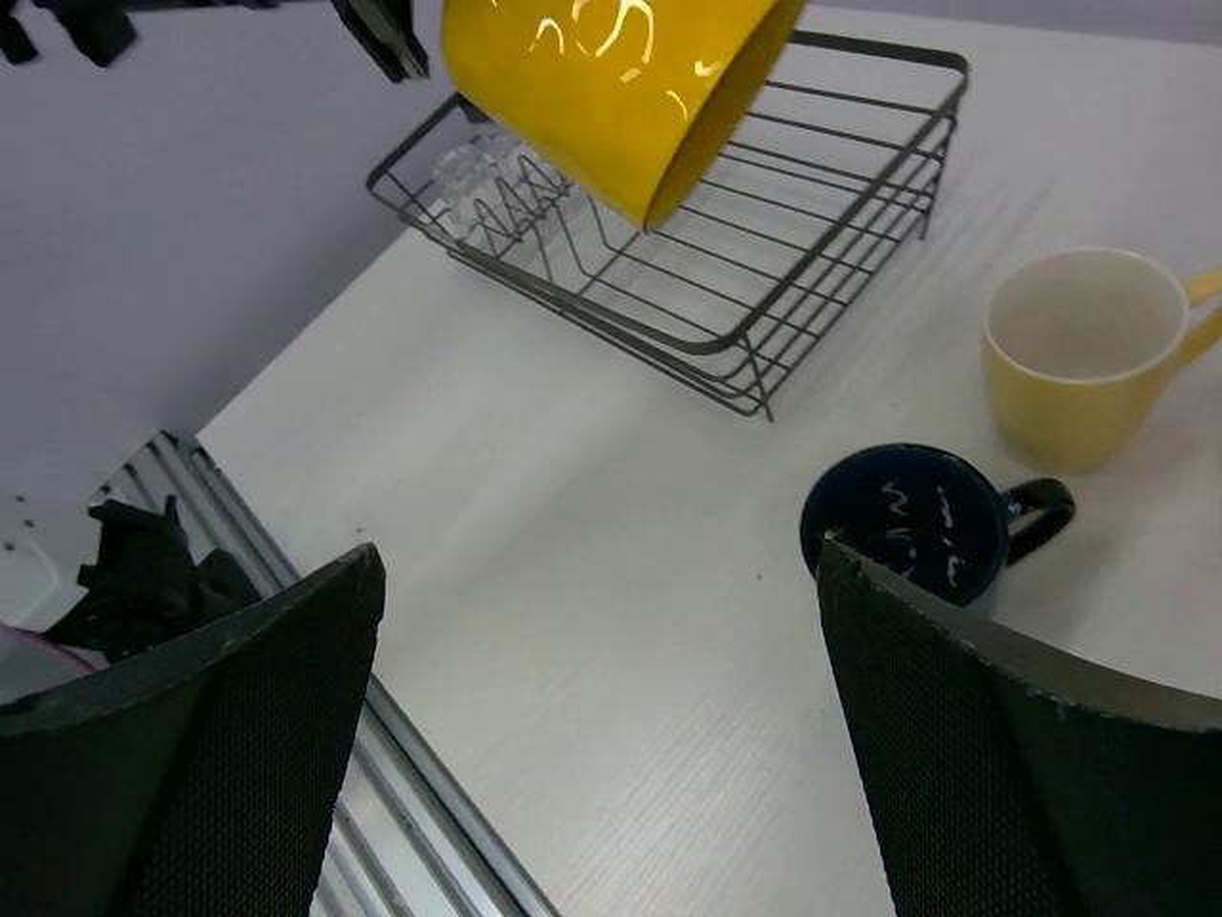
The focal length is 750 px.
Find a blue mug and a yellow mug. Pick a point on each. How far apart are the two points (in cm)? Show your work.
Blue mug: pixel (909, 507), depth ≈ 37.6 cm
Yellow mug: pixel (1093, 333), depth ≈ 36.8 cm
Difference in the image plane ≈ 12.4 cm
Depth difference = 37.6 - 36.8 = 0.8 cm
Distance = sqrt(difference in the image plane^2 + depth difference^2) = sqrt(12.4^2 + 0.8^2) = 12.4 cm
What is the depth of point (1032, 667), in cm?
8.5
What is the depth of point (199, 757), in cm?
8.3
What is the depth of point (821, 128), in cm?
60.6
